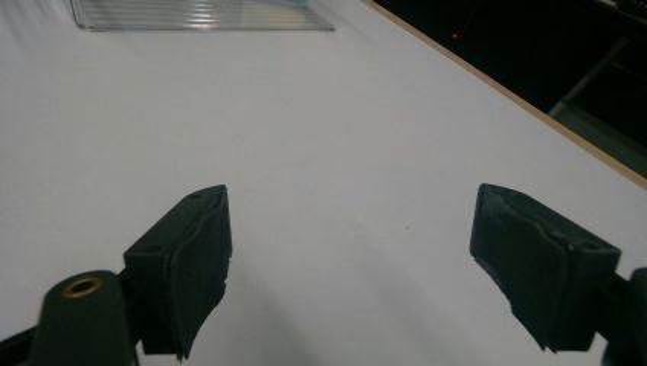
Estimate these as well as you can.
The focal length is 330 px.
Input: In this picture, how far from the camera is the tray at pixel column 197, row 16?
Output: Around 30.3 centimeters.
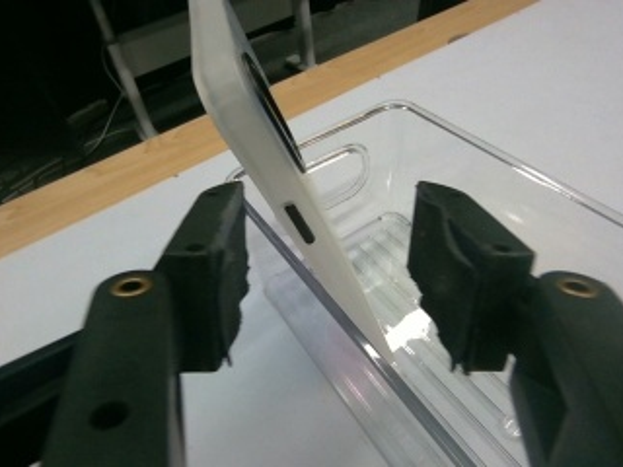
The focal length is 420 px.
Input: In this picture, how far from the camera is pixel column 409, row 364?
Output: Around 18.8 centimeters.
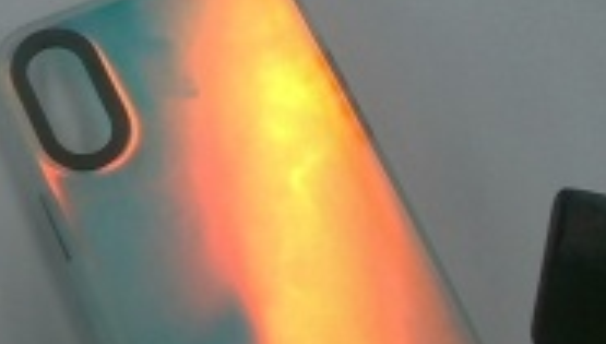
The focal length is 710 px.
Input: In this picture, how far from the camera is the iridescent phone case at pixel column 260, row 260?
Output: Around 16.3 centimeters.
